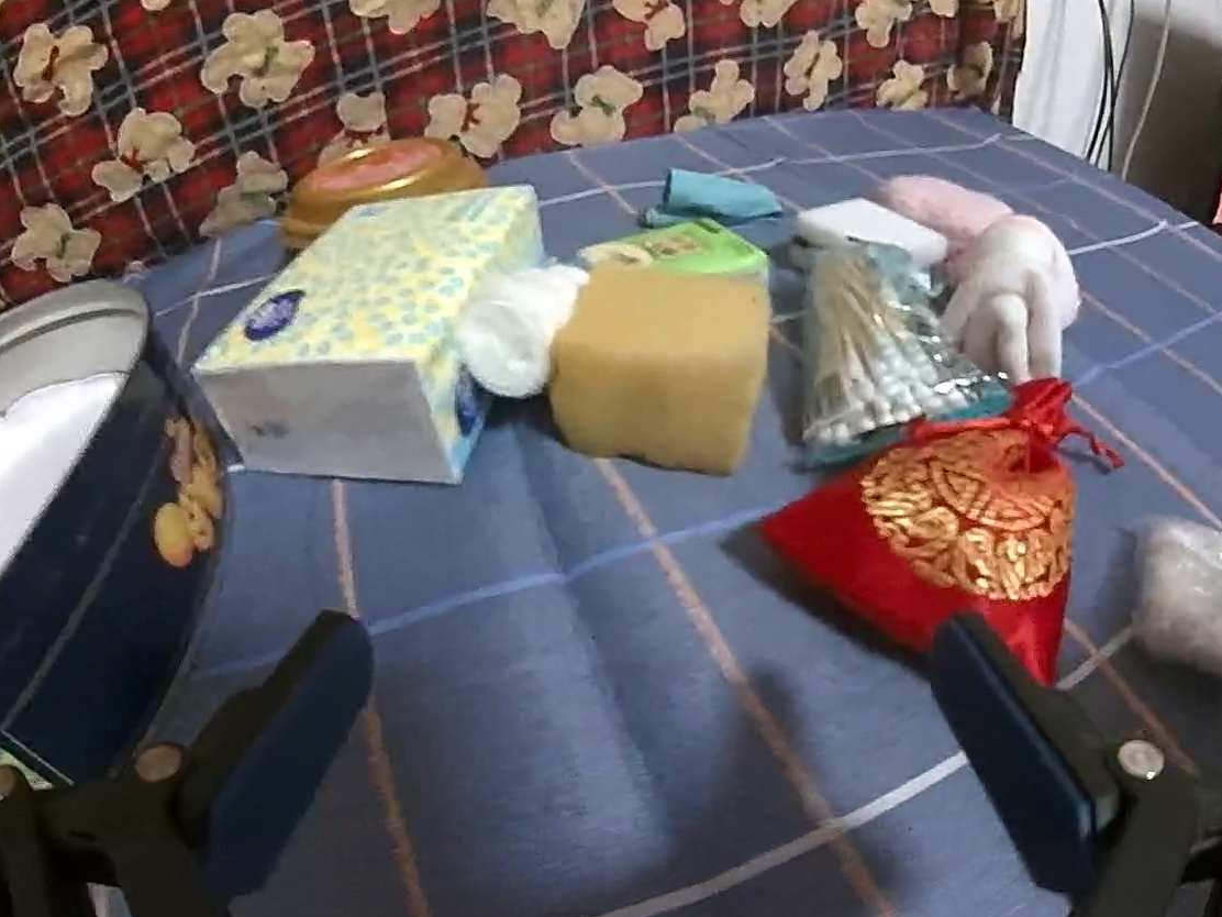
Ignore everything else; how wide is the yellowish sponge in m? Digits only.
0.064
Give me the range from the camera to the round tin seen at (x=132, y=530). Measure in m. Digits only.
0.140
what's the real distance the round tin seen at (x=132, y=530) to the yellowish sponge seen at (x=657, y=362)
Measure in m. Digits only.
0.159
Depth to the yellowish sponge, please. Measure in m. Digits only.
0.197
